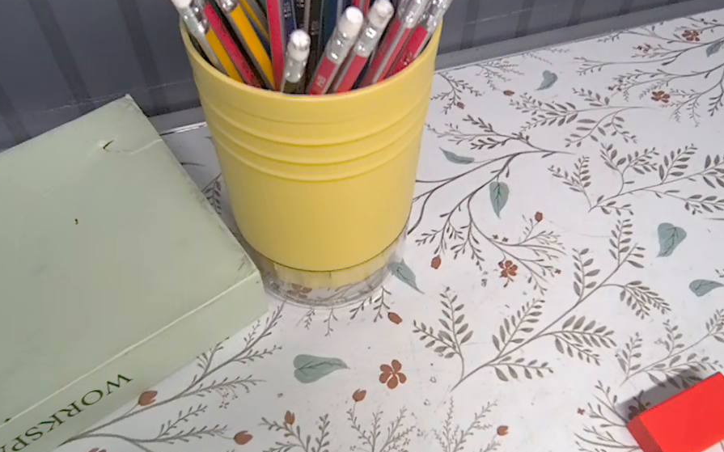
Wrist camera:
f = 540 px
Of the two, point (x=189, y=10) and point (x=406, y=89), which is closest to the camera? -> Point (x=189, y=10).
Of the two, point (x=113, y=402) and point (x=688, y=234), which is closest to the camera? -> Point (x=113, y=402).
Of the two, point (x=9, y=16) and point (x=668, y=430), which is closest to the camera? -> Point (x=668, y=430).
